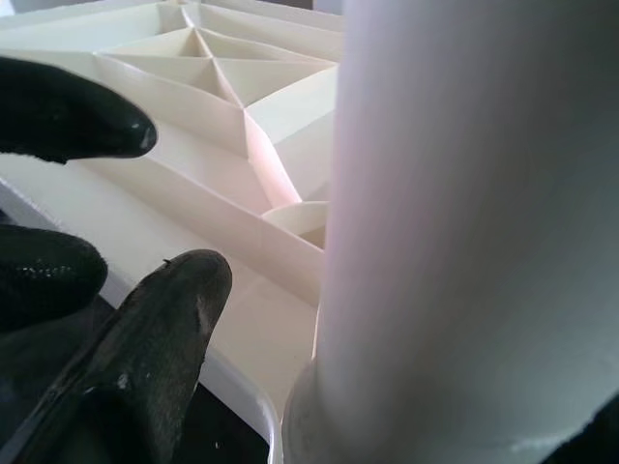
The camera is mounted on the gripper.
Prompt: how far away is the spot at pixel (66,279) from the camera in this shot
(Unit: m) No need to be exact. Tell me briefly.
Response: Seen from the camera, the spot at pixel (66,279) lies at a depth of 0.09 m.

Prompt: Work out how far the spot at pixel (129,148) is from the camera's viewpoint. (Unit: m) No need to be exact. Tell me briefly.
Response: Seen from the camera, the spot at pixel (129,148) lies at a depth of 0.11 m.

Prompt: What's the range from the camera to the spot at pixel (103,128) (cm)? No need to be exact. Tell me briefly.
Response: The range from the camera to the spot at pixel (103,128) is 11 cm.

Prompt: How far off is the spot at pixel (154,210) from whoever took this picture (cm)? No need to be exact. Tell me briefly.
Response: From where the picture was taken, the spot at pixel (154,210) is about 22 cm away.

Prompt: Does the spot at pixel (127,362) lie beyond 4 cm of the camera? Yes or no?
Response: Yes

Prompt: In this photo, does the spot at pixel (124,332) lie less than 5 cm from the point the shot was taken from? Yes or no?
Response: No

